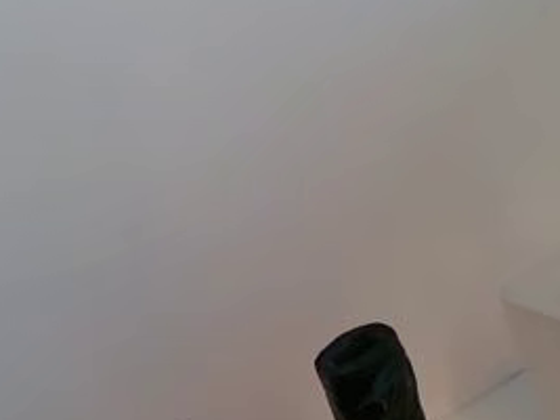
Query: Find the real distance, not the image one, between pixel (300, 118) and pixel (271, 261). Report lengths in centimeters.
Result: 9.5 cm
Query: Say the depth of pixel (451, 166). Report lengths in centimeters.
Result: It's about 59.6 cm away.
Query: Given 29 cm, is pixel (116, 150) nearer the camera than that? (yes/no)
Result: No.
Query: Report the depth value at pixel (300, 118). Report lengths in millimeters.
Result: That's 545 mm.
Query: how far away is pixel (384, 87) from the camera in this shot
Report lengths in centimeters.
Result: Close to 56.7 cm.
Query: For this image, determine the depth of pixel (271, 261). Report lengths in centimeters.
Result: Somewhere near 54.7 cm.
